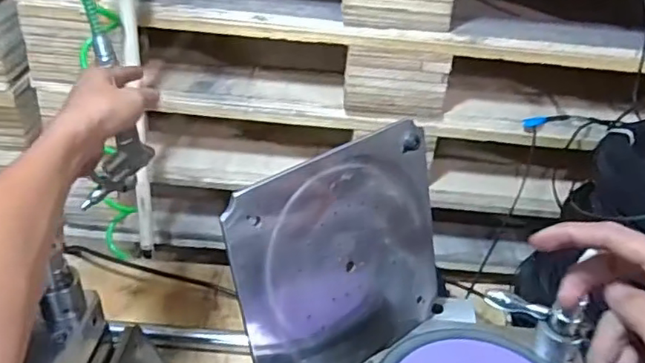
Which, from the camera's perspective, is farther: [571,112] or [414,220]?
[571,112]

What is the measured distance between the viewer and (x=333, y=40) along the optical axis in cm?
76.4

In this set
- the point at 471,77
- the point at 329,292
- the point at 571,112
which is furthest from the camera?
the point at 471,77

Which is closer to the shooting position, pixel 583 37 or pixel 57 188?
pixel 57 188

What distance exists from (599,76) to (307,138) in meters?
0.47

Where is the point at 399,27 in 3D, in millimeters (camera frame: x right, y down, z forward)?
(100, -199, 751)

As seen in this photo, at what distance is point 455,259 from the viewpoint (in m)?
1.09

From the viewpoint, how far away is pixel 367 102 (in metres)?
0.82

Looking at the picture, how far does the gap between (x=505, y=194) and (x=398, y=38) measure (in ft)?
0.99

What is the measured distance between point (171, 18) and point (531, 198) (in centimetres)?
57.8

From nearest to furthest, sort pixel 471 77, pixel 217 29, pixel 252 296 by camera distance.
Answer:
pixel 252 296, pixel 217 29, pixel 471 77

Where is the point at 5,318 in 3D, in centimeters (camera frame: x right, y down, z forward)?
(-14.8, 6.4, 27.7)

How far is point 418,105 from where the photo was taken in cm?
81.4

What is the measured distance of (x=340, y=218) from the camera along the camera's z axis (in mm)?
400

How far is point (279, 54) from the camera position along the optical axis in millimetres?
1005

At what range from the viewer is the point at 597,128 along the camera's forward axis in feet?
2.68

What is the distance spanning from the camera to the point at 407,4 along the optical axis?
73.5 cm

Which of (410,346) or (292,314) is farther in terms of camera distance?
(410,346)

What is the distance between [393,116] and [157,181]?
36.9cm

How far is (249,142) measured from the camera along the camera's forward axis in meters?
1.00

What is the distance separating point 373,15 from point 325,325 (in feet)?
1.53

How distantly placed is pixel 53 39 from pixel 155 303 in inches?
15.23

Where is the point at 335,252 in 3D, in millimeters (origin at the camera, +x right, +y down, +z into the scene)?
(9, 49, 404)
